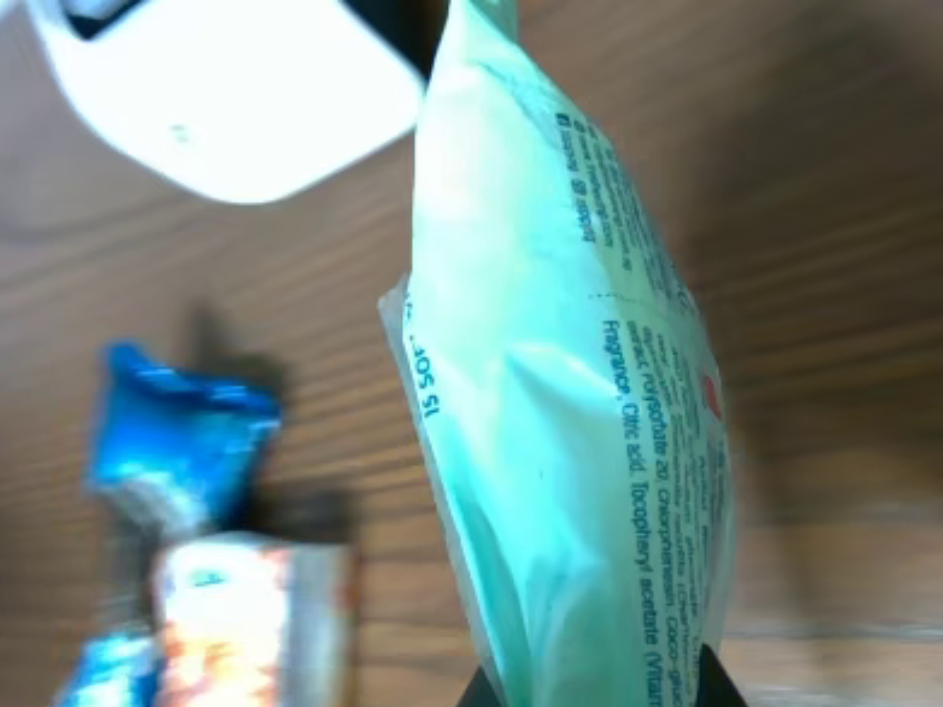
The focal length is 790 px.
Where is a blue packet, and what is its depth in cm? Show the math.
Pixel: (191, 423)
Edge pixels: (102, 423), (250, 475)
Apparent size = √((250 − 102)² + (475 − 423)²) = 157 px
Real size ≈ 4.6 cm
Depth = focal length × real size ÷ apparent size = 790 × 4.6 ÷ 157 = 23.1 cm
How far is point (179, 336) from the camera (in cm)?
27.5
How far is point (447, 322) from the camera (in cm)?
8.1
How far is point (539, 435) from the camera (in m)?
0.075
